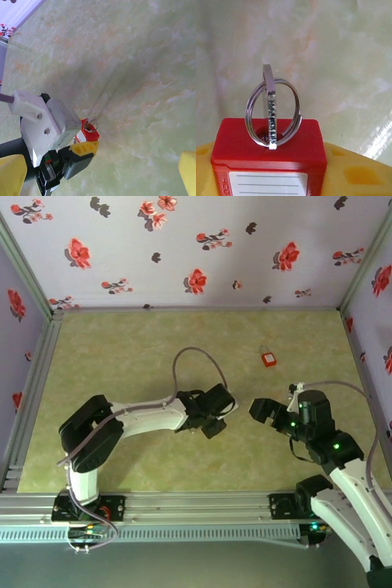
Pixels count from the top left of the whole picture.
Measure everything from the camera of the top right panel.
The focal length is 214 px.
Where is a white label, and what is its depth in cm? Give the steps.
Location: (268, 187)
Edge pixels: (229, 187), (307, 187)
Size in the image = 307 - 229 = 78 px
Actual size ≈ 2.7 cm
Distance from the camera = focal length · actual size / size in the image = 214 · 2.7 / 78 = 7.4 cm
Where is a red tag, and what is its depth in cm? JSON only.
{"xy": [269, 158], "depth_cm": 6.8}
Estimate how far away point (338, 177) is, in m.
0.063
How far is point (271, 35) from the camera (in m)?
0.129
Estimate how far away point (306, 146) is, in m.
0.071
